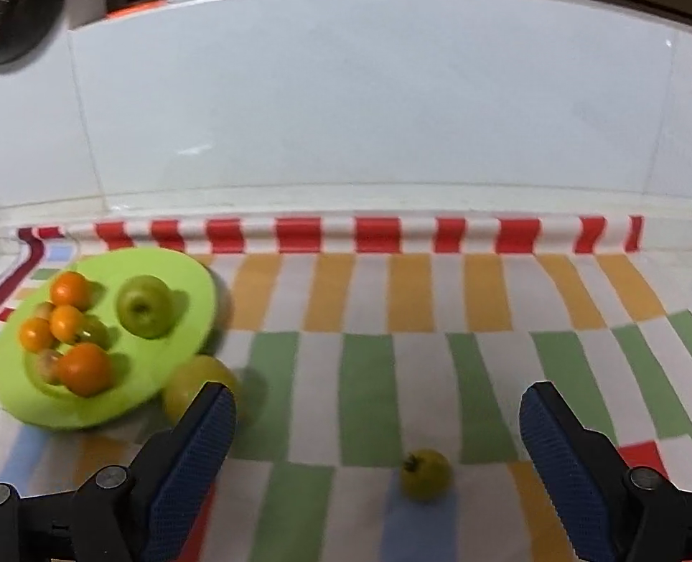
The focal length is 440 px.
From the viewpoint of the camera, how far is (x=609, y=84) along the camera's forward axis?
1.070ft

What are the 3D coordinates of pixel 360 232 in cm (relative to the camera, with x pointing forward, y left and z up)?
(40.7, -1.3, 4.5)

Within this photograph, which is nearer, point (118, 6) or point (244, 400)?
point (244, 400)

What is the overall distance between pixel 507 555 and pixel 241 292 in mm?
295

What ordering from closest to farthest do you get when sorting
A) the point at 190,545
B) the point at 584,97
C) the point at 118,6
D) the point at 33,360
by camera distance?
the point at 190,545, the point at 33,360, the point at 584,97, the point at 118,6

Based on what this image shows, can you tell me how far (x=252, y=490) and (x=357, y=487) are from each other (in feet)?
0.20

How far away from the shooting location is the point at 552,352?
30.6 centimetres

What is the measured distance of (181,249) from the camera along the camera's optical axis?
1.430 feet

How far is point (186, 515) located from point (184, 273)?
0.33 meters

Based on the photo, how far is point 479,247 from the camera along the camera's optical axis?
41.2 centimetres

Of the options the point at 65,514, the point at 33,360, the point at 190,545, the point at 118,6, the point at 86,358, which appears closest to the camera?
the point at 65,514

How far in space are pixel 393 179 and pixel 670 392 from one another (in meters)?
0.30

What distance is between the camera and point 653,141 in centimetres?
35.2

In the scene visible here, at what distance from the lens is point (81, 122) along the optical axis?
380 millimetres

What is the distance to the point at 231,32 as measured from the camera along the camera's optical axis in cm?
32.9

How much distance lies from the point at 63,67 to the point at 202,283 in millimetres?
273

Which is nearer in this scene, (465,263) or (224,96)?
(224,96)

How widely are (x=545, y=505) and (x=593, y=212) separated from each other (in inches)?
11.87

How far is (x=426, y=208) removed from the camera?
1.342 feet

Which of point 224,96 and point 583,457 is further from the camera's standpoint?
point 224,96

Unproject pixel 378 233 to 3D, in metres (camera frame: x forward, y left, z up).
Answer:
(0.408, -0.030, 0.044)

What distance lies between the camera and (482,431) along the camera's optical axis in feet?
0.84

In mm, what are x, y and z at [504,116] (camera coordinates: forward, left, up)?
(360, -141, 148)
